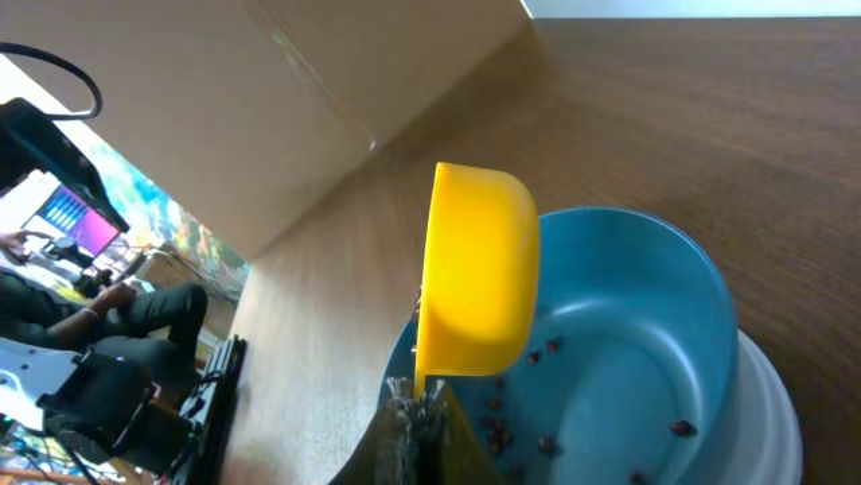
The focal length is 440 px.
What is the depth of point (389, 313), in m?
0.477
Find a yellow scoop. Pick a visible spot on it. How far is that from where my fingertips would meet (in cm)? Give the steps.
Where the fingertips would meet: at (425, 402), depth: about 9.5 cm
Yellow scoop: at (479, 280), depth: about 10.1 cm
Forward = object depth - fingertip depth = 10.1 - 9.5 = 0.6 cm
Right of the fingertips: about 1.2 cm
Down from the fingertips: about -2.6 cm
Straight-line distance = sqrt(forward^2 + right^2 + down^2) = sqrt(0.6^2 + 1.2^2 + (-2.6)^2) = 2.9 cm
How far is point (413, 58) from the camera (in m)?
0.884
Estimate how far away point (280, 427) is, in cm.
46.0
